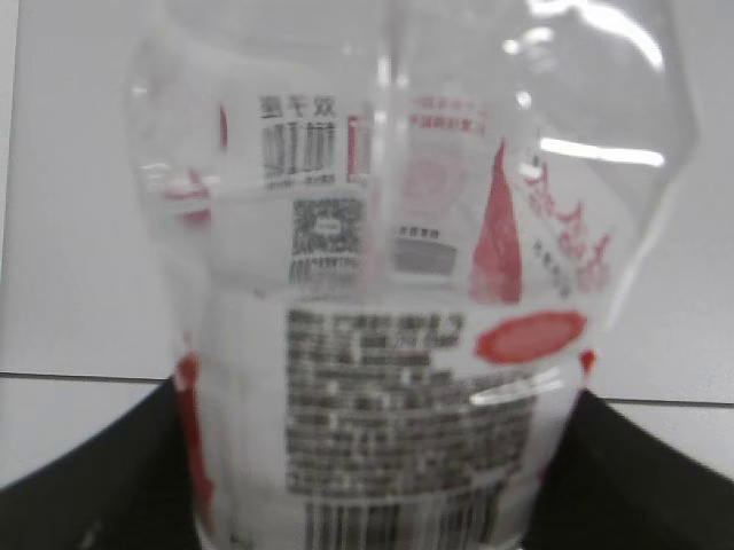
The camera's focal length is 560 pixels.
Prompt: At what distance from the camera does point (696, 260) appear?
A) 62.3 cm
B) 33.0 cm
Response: B) 33.0 cm

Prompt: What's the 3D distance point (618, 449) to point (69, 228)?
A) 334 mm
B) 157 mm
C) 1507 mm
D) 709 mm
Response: A) 334 mm

